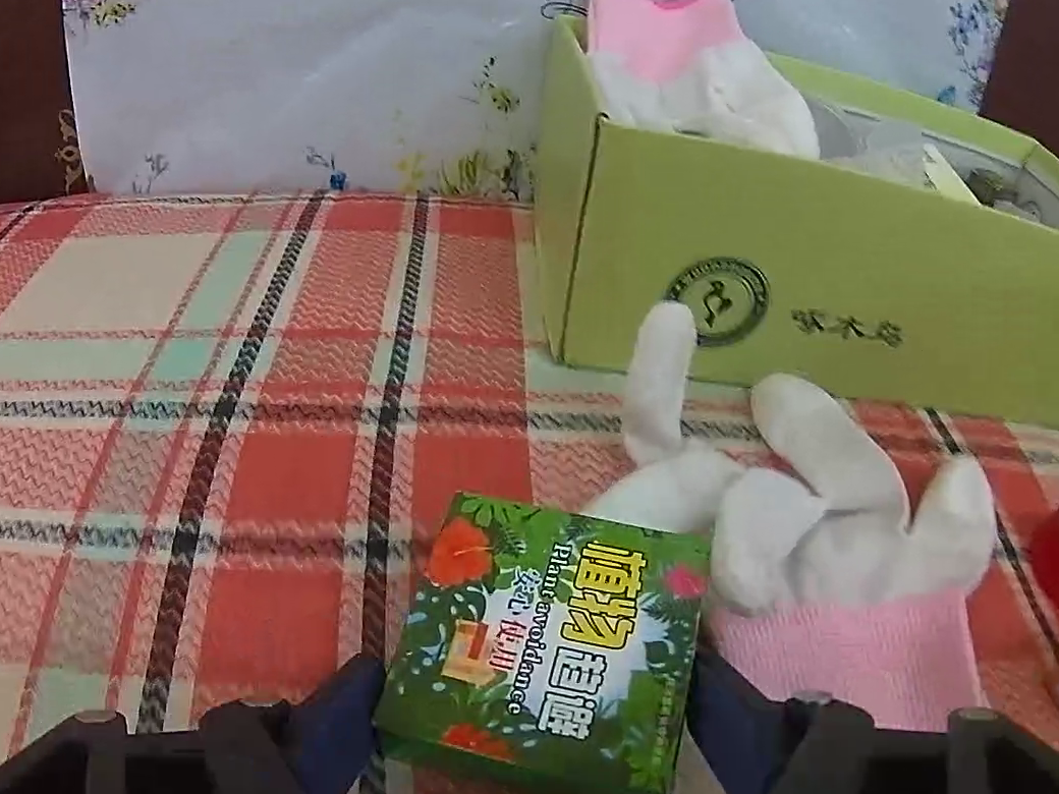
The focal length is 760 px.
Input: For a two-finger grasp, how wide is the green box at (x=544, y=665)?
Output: Probably around 5.4 cm.
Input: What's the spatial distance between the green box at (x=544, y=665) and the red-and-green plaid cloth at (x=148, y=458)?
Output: Straight line: 13.6 cm.
